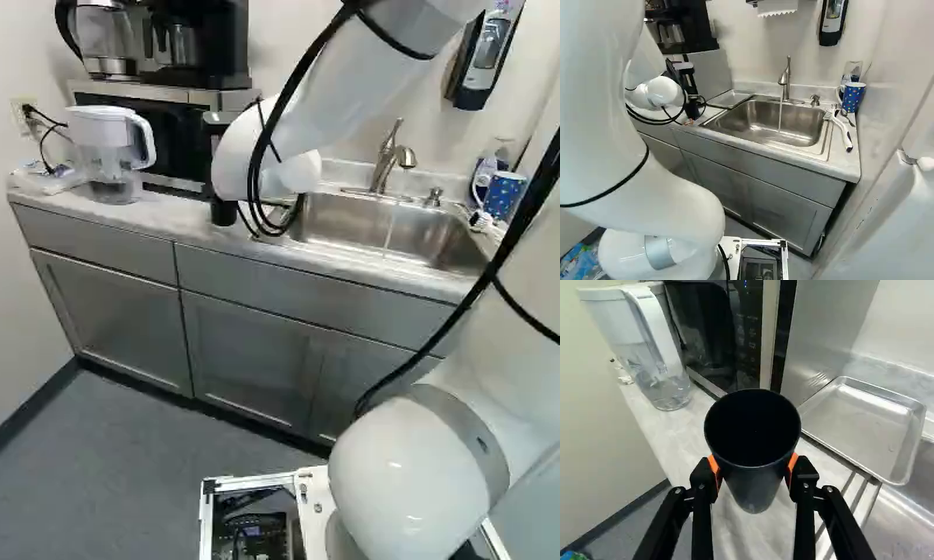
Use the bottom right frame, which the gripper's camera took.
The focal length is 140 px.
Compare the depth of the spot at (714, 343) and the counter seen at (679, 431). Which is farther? the counter seen at (679, 431)
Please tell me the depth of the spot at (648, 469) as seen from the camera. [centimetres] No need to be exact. It's 91 centimetres away.
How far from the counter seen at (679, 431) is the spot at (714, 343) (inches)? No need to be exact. ~8 inches
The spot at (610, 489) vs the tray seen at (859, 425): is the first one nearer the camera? No.
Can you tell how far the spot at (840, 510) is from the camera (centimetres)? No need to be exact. I'd estimate 10 centimetres.
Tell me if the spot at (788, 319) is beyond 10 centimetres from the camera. Yes.
